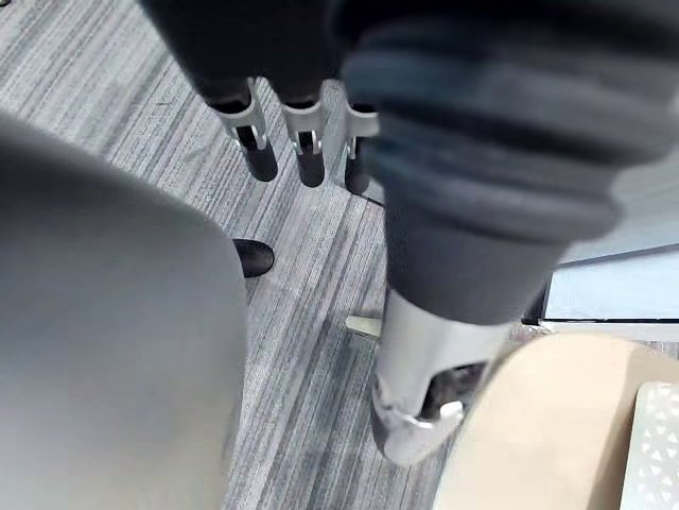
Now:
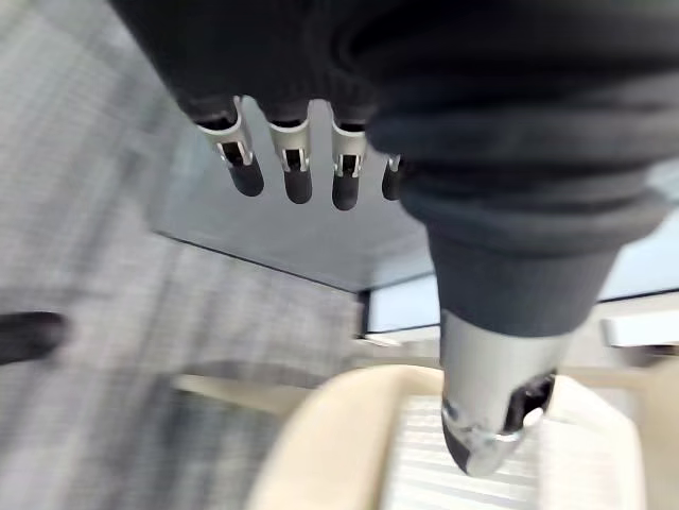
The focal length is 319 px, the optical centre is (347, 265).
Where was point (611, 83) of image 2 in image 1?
on the gripper
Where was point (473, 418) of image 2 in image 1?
on the gripper
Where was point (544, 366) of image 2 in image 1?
on the gripper
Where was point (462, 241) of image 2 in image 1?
on the gripper
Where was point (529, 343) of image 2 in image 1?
on the gripper
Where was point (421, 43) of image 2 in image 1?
on the gripper
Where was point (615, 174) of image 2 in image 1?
on the gripper
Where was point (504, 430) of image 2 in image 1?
on the gripper
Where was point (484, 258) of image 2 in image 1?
on the gripper
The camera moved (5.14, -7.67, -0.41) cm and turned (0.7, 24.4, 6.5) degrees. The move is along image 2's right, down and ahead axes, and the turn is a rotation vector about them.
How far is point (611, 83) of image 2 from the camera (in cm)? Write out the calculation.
Match in image 1: it moves with the camera, so can't triangulate
Estimated depth ≈ 4.5 cm
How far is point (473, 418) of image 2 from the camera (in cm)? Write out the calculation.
Match in image 1: it moves with the camera, so can't triangulate
Estimated depth ≈ 10.9 cm
